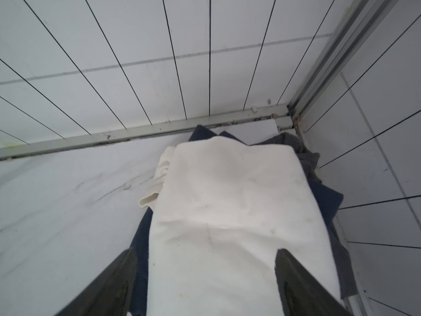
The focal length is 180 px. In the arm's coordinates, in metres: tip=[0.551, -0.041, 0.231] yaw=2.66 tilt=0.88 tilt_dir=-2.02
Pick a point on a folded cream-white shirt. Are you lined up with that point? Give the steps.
Folded cream-white shirt: pixel (233, 213)
Going straight down, the gripper lands at: (206, 249)
Offset right in the image: about 0.030 m
Offset up in the image: about 0.034 m
Image right, in the arm's axes = (cos(yaw), sin(yaw)) = (cos(2.66), sin(2.66)) = (-0.886, 0.463)
Image up, in the arm's axes = (-sin(yaw), cos(yaw)) = (-0.463, -0.886)
Move = offset right * image right + offset up * image up = 0.030 * (-0.886, 0.463) + 0.034 * (-0.463, -0.886) = (-0.042, -0.016) m
Target = tip + move = (0.551, -0.041) + (-0.042, -0.016) = (0.509, -0.057) m
Length of the move = sqrt((-0.042)^2 + (-0.016)^2) = 0.045 m
Lined up (within 0.02 m)? 0.045 >= 0.02, so no
